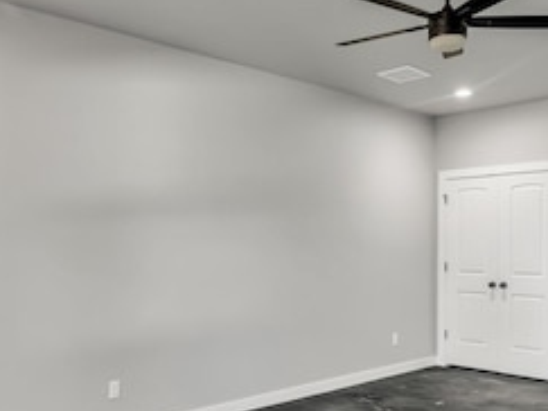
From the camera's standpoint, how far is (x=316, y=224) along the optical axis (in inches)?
224

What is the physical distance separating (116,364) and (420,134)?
4133mm

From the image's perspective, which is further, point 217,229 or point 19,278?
point 217,229

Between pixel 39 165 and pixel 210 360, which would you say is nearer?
pixel 39 165

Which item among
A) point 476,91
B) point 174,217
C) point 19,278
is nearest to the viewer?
point 19,278

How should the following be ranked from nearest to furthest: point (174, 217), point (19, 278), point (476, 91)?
1. point (19, 278)
2. point (174, 217)
3. point (476, 91)

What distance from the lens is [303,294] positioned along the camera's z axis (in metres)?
5.51

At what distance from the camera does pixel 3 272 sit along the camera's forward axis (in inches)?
150

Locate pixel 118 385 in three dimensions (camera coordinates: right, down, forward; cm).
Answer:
(-104, 122, 424)

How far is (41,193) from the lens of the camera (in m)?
4.01

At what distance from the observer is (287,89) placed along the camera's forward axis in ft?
18.3

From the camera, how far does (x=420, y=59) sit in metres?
4.94

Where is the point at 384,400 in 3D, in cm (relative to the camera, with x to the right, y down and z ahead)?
(95, 167, 528)

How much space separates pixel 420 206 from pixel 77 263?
3.91 m

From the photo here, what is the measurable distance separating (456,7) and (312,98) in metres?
2.36

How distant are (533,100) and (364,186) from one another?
1834 mm

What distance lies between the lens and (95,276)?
420 cm

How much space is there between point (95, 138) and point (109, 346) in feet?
4.47

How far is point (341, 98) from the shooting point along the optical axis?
19.8 feet

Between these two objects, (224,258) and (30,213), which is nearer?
(30,213)

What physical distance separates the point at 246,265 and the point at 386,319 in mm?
1944

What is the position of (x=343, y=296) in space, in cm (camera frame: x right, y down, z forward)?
(66, 87, 589)

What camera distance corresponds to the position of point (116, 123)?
4.40 metres
